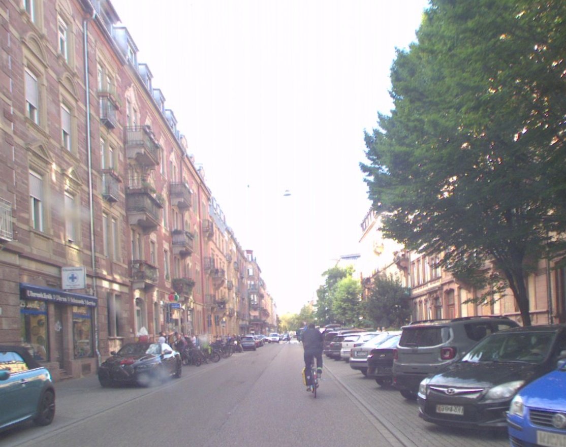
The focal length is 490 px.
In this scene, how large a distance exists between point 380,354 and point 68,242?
12.6 m

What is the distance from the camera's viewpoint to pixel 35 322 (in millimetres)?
16605

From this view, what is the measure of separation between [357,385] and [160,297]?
1990 centimetres

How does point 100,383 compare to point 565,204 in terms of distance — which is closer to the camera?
point 565,204

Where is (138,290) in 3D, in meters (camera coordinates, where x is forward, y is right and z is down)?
(26.47, -7.87, 3.62)

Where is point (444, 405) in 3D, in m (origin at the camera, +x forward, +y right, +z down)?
(6.63, 2.28, 2.54)

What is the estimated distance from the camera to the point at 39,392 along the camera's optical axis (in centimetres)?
790

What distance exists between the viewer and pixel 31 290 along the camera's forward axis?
15.3 m

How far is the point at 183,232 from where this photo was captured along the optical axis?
35719 millimetres

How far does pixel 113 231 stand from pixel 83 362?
270 inches

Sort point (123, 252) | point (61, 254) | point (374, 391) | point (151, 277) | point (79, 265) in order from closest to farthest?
1. point (374, 391)
2. point (61, 254)
3. point (79, 265)
4. point (123, 252)
5. point (151, 277)

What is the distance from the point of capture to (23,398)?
24.3 ft

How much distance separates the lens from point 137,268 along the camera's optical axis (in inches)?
1050

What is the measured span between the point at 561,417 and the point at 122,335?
2183 cm

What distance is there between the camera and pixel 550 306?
21.8m

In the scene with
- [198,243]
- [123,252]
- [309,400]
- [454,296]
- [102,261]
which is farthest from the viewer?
[198,243]

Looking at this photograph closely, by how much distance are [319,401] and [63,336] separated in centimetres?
1143

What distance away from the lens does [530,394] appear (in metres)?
4.78

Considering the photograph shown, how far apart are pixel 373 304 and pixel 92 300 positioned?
104ft

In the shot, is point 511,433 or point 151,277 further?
point 151,277

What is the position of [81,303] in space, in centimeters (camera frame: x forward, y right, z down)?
(1876, -783, 307)

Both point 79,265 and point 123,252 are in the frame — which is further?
point 123,252

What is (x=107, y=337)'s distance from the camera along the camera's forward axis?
2098 centimetres
